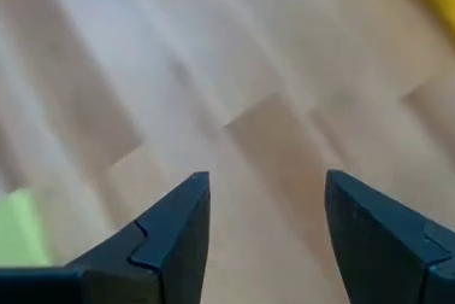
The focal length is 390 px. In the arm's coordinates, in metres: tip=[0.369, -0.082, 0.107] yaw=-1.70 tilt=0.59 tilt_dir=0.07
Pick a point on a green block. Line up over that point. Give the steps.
Green block: pixel (11, 231)
Spot straight below the gripper: (277, 197)
Gap right in the picture ≈ -0.148 m
Gap up in the picture ≈ -0.019 m
Picture right, in the arm's axes = (cos(yaw), sin(yaw)) = (cos(-1.70), sin(-1.70)) = (-0.129, -0.992)
Picture up, in the arm's axes = (-sin(yaw), cos(yaw)) = (0.992, -0.129)
Move = gap right × picture right + gap up × picture up = -0.148 × (-0.129, -0.992) + (-0.019) × (0.992, -0.129) = (0.000, 0.149) m
Goal = tip + move = (0.369, -0.082) + (0.000, 0.149) = (0.369, 0.067) m
Length of the move = √(0.000² + 0.149²) = 0.149 m
Lined up before moving (within 0.02 m)? 0.149 ≥ 0.02, so no
